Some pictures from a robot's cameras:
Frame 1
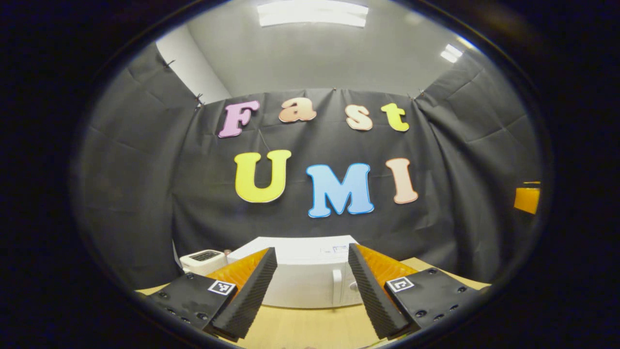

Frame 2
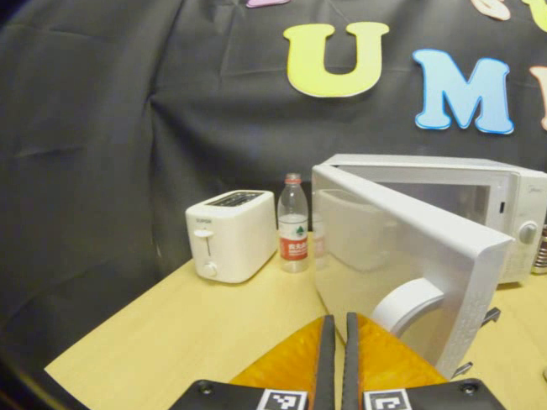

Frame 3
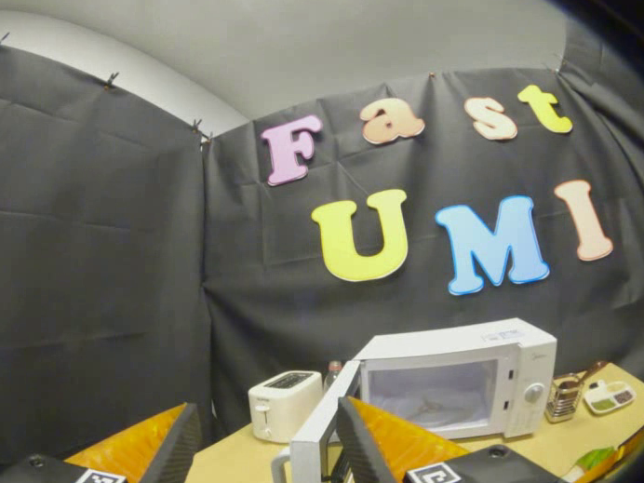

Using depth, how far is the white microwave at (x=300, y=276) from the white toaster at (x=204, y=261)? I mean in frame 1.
Roughly 43.0 cm
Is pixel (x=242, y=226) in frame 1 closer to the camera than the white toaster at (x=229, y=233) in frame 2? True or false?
False
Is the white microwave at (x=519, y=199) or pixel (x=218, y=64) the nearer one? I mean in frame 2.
The white microwave at (x=519, y=199)
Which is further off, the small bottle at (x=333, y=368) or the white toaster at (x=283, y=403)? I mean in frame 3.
The small bottle
